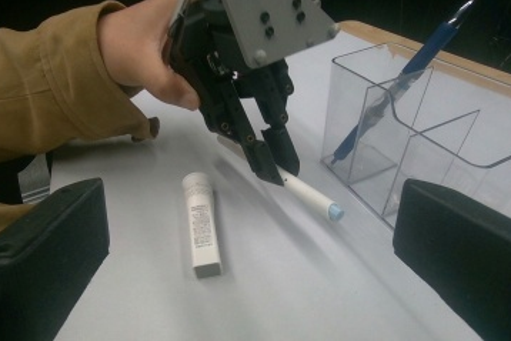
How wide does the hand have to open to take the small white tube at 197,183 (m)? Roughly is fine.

Approximately 0.02 metres.

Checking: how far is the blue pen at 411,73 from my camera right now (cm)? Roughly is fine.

The blue pen at 411,73 sits about 22 centimetres away.

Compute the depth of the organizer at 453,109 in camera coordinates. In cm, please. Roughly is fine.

The depth is 22 centimetres.

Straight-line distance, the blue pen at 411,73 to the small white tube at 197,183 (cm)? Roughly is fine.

Just about 18 centimetres.

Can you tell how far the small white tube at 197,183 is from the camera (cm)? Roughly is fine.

It's about 26 centimetres away.

